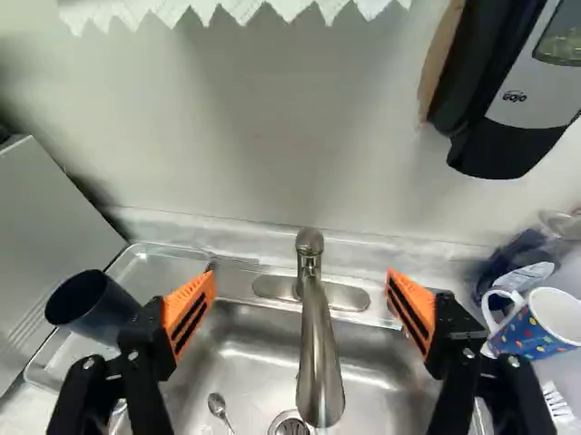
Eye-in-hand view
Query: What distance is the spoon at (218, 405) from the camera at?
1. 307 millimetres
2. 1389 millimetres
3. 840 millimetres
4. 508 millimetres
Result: 4
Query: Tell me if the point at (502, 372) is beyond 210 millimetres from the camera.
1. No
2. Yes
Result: 1
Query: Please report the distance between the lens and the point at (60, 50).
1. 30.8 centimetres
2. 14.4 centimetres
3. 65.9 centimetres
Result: 1
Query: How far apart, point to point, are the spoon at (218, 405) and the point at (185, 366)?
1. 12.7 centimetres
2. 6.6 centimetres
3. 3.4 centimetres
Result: 1
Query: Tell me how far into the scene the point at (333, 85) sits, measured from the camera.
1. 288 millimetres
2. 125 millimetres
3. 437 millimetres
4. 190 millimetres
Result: 1
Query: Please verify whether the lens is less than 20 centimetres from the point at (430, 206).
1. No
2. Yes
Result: 1
